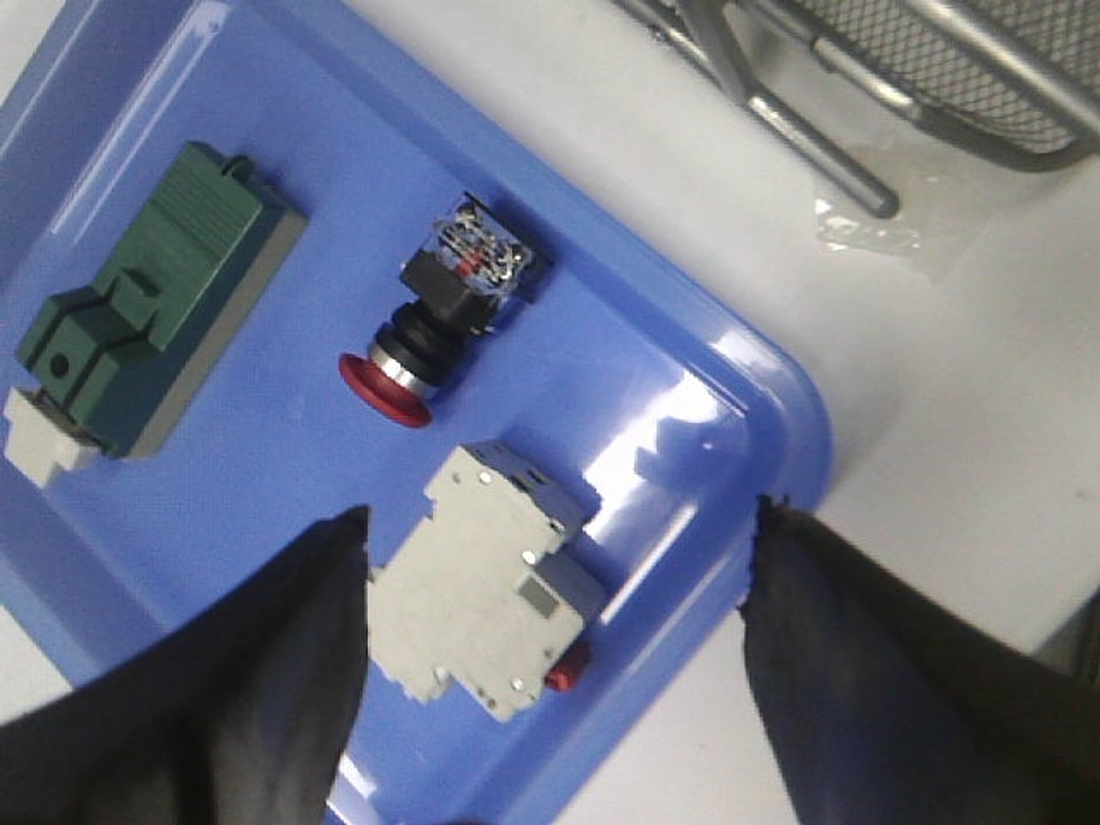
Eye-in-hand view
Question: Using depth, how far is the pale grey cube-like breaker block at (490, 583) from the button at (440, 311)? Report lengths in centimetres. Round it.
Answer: Roughly 9 cm.

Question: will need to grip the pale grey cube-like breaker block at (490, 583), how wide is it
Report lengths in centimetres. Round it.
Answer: Roughly 6 cm.

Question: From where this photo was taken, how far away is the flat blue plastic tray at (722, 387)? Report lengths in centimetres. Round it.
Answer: Roughly 28 cm.

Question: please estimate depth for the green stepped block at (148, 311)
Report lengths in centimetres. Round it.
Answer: Roughly 31 cm.

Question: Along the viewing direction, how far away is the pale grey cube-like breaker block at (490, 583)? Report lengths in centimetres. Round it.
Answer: Roughly 27 cm.

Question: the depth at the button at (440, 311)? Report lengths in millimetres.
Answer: Roughly 281 mm.

